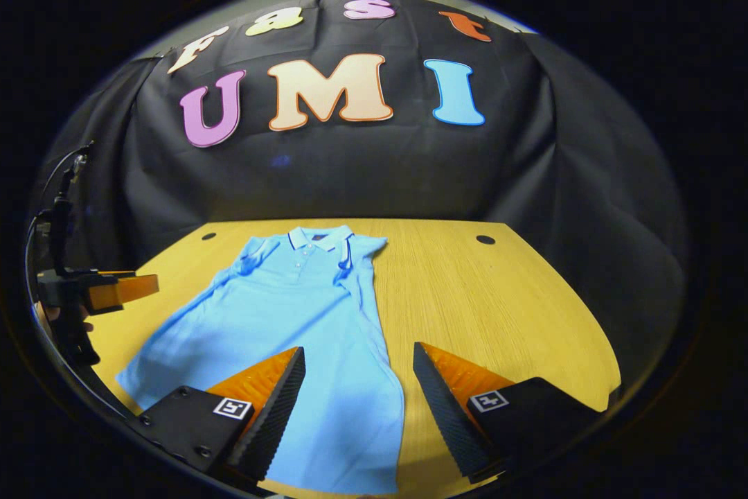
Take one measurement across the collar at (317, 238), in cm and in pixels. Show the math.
True size ≈ 15.0 cm
Edges: (289, 239), (347, 238)
Apparent size = √((347 − 289)² + (239 − 238)²) = 58 px
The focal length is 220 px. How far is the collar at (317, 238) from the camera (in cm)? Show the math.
Distance = focal length × true size ÷ apparent size = 220 × 15.0 ÷ 58 = 56.9 cm
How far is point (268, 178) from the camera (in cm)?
61.2
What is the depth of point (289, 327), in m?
0.307
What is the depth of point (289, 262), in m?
0.467
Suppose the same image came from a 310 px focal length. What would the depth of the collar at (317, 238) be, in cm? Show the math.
Distance = focal length × true size ÷ apparent size = 310 × 15.0 ÷ 58 = 80.2 cm
